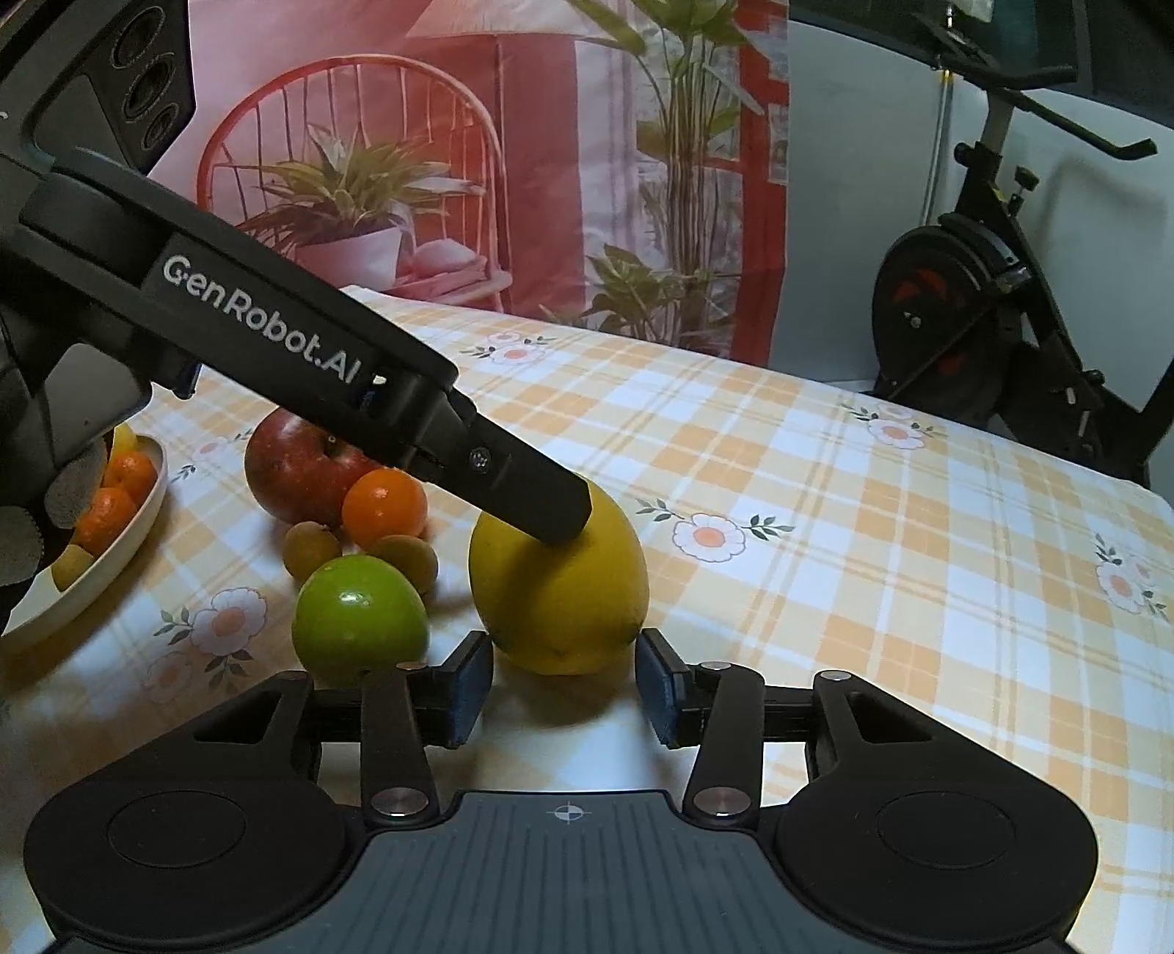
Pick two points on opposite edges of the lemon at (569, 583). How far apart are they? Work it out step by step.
Actual size ≈ 4.4 cm
Opposite edges: (477, 611), (645, 560)
Size in pixels = √((645 − 477)² + (611 − 560)²) = 176 px
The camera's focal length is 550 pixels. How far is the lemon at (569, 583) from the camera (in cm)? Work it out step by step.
Distance = focal length × actual size / size in pixels = 550 × 4.4 / 176 = 13.8 cm
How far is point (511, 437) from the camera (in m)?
0.117
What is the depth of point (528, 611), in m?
0.127
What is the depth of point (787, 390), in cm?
33.1
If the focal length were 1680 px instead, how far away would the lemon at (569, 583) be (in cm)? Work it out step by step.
Distance = focal length × actual size / size in pixels = 1680 × 4.4 / 176 = 42.0 cm
